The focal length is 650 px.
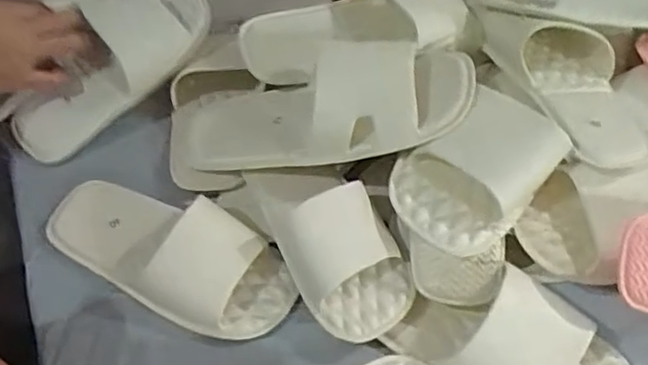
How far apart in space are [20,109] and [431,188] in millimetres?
398

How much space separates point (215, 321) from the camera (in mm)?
528

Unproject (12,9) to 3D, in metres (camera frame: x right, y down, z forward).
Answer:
(-0.286, -0.160, 0.594)

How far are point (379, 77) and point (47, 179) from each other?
33.2cm

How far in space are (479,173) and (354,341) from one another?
0.574 feet

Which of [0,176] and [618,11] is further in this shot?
[0,176]

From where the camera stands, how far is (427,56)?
23.71 inches

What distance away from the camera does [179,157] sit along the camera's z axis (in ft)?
2.02

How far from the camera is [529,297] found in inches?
20.28

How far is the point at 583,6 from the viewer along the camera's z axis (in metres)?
0.61

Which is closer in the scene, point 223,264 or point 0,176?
point 223,264

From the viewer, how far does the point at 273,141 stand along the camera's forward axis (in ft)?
1.93

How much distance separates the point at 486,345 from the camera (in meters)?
0.50

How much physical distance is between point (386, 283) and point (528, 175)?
0.486 feet

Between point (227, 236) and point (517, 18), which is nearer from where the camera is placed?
point (227, 236)

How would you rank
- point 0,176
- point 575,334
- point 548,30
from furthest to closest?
point 0,176, point 548,30, point 575,334

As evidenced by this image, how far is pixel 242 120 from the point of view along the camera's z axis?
615mm

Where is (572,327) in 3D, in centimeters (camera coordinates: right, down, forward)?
(19.6, 11.4, 50.8)

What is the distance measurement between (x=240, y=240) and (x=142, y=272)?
0.281 ft

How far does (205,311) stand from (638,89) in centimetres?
46.3

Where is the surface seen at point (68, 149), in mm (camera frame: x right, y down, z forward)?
(-254, -33, 642)

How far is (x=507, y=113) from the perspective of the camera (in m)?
0.54

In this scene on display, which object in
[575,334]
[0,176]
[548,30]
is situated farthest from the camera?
[0,176]
